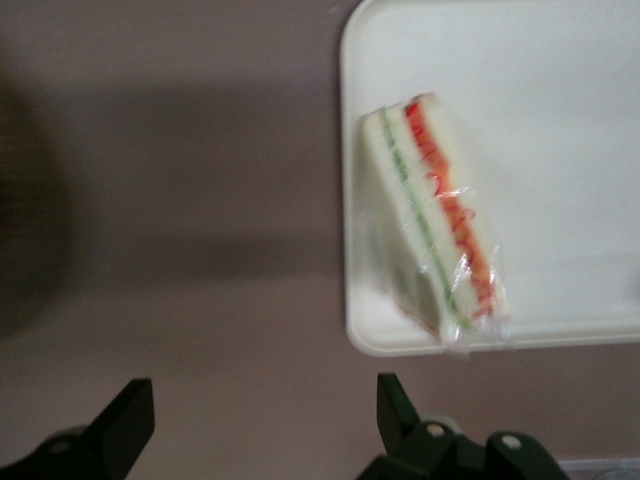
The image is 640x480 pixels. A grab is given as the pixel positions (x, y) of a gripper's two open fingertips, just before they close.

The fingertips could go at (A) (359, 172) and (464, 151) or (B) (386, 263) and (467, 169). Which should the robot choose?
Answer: A

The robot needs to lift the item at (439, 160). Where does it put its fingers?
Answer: [[365, 232], [485, 206]]

